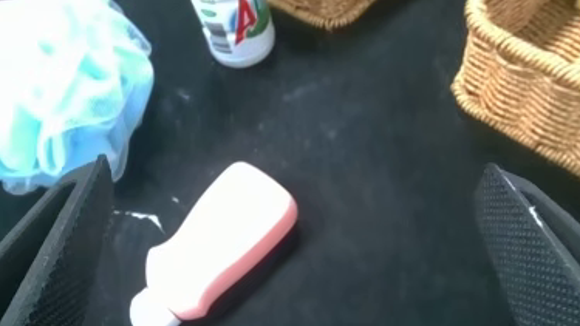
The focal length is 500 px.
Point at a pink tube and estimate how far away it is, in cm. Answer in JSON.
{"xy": [218, 247], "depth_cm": 28.6}
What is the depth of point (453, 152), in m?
0.309
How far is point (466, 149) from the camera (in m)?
0.308
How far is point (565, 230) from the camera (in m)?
0.097
